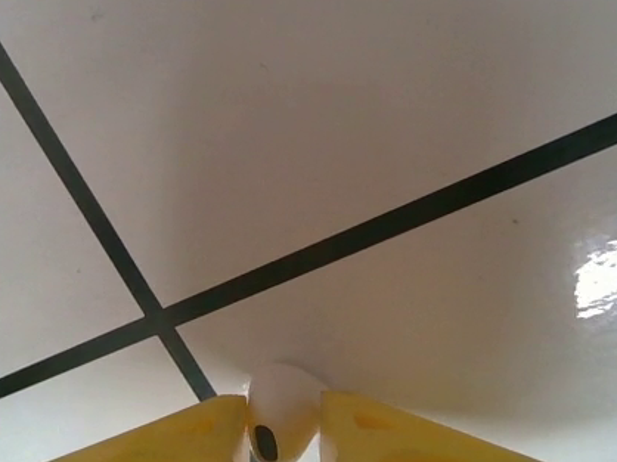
How far does the camera sit from the white earbud located at column 282, row 406, in mm? Answer: Approximately 96 mm
Range to the spot at pixel column 279, row 56, in mm? Answer: Approximately 82 mm
Say the depth of the spot at pixel column 216, row 270. (in mm) Answer: Approximately 96 mm
Is the spot at pixel column 200, row 264 more distant from the camera than 60 mm? Answer yes or no. Answer: Yes
Depth reading at the spot at pixel column 493, row 248, in mm? Answer: Approximately 87 mm
How far from the camera would you say the spot at pixel column 554, row 163 is, in mm? Answer: Approximately 81 mm
From this vantage point, how far off is the spot at pixel column 214, row 198, in mm? Answer: Approximately 91 mm
I need to know if the spot at pixel column 310, row 352 is closer than 210 mm to the camera. Answer yes or no. Answer: Yes
